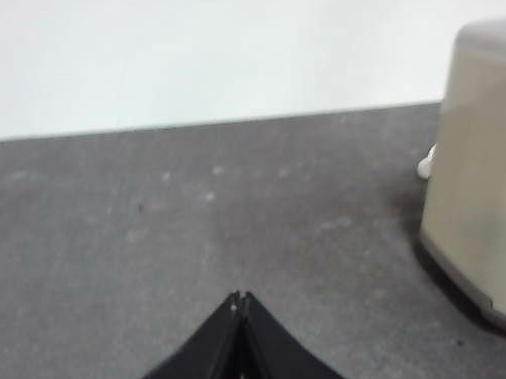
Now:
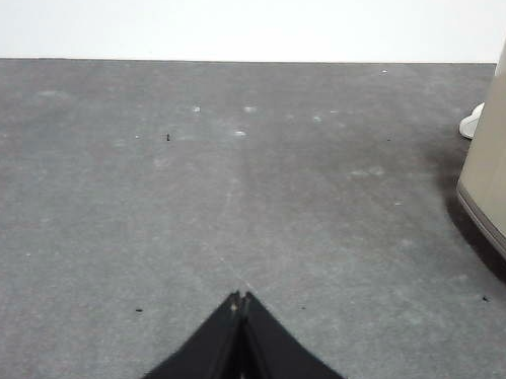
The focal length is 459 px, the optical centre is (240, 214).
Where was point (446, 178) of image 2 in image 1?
[410, 223]
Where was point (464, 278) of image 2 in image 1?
[438, 324]
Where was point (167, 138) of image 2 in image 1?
[140, 209]
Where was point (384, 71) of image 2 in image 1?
[343, 119]
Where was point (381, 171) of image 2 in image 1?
[349, 222]
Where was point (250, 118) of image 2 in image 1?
[219, 179]
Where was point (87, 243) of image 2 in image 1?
[65, 331]
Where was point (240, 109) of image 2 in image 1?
[209, 172]
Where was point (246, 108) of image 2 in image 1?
[215, 170]
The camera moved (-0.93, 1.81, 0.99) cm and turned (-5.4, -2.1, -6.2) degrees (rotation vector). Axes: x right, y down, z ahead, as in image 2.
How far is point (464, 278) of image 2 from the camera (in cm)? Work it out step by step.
Same point in image 1: (438, 324)
Lens distortion: small
With the camera's turn undone = (438, 324) rotated by (5.4, 2.1, 6.2) degrees = (443, 302)
Disparity in y = 302 - 278 = 24 px
Pixels from centre = 302 - 214 = 88 px
Depth = (focal length * move down - pixels from centre * move ahead) / disparity = (459 * 1.81 - 88 * 0.99) / 24 = (830.79 - 87.12) / 24 = 743.67 / 24 = 31.0 cm
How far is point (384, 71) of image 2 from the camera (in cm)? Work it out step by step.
Same point in image 1: (343, 119)
Lens distortion: small
With the camera's turn undone = (343, 119) rotated by (5.4, 2.1, 6.2) degrees = (376, 85)
Disparity in y = 85 - 71 = 14 px
Pixels from centre = 85 - 214 = -129 px
Depth = (focal length * move down - pixels from centre * move ahead) / disparity = (459 * 1.81 - (-129) * 0.99) / 14 = (830.79 - (-127.71)) / 14 = 958.5 / 14 = 68.5 cm
